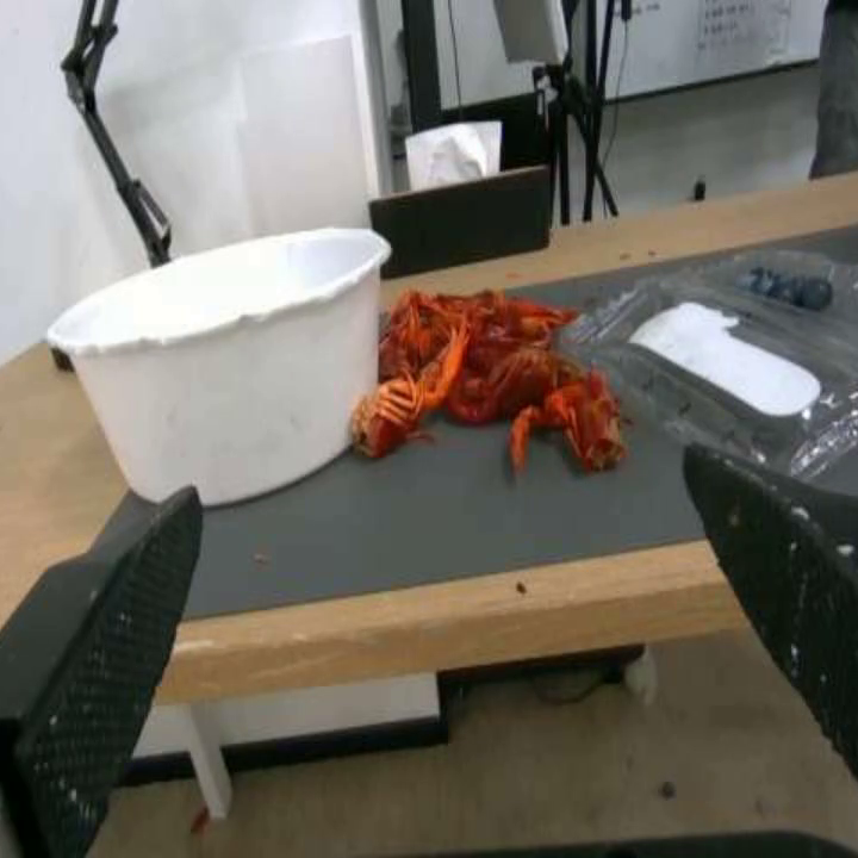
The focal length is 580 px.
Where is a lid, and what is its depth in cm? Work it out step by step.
Location: (731, 359)
Edge pixels: (655, 314), (815, 400)
Span in pixels = sqrt((815 - 655)^2 + (400 - 314)^2) = 182 px
Real span ≈ 11.6 cm
Distance = focal length * real span / span in pixels = 580 * 11.6 / 182 = 37.0 cm
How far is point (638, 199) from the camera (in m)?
2.76
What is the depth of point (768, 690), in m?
1.14
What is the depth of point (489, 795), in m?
1.07
